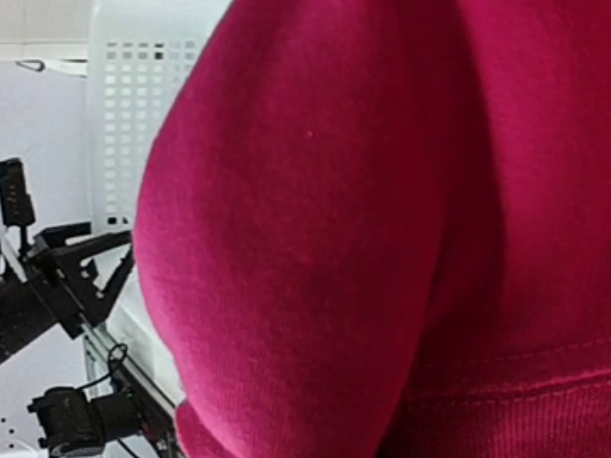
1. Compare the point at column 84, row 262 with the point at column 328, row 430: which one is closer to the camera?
the point at column 328, row 430
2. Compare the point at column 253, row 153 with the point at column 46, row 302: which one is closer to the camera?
the point at column 253, row 153
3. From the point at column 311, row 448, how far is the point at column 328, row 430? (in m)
0.003 m
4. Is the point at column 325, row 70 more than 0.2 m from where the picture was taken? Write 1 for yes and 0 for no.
0
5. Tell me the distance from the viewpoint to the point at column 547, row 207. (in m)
0.091 m
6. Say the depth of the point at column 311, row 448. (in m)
0.073 m
